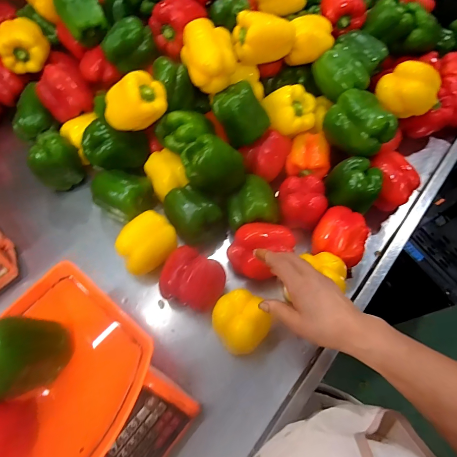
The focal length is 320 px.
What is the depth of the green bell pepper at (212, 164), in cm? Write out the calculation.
Endpoints: (183, 164), (244, 164)
Actual size ≈ 10.6 cm
Apparent size = 244 - 183 = 61 px
Distance = focal length · actual size / apparent size = 320 · 10.6 / 61 = 55.6 cm
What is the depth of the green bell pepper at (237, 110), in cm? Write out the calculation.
Endpoints: (226, 88), (255, 142)
Actual size ≈ 11.0 cm
Apparent size = √((255 - 226)² + (142 - 88)²) = 61 px
Distance = focal length · actual size / apparent size = 320 · 11.0 / 61 = 57.7 cm
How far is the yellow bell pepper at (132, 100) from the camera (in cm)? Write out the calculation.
Endpoints: (105, 100), (167, 100)
Actual size ≈ 10.5 cm
Apparent size = 167 - 105 = 62 px
Distance = focal length · actual size / apparent size = 320 · 10.5 / 62 = 54.2 cm
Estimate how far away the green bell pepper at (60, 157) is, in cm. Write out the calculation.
Endpoints: (34, 141), (79, 184)
Actual size ≈ 12.3 cm
Apparent size = √((79 - 34)² + (184 - 141)²) = 62 px
Distance = focal length · actual size / apparent size = 320 · 12.3 / 62 = 63.5 cm
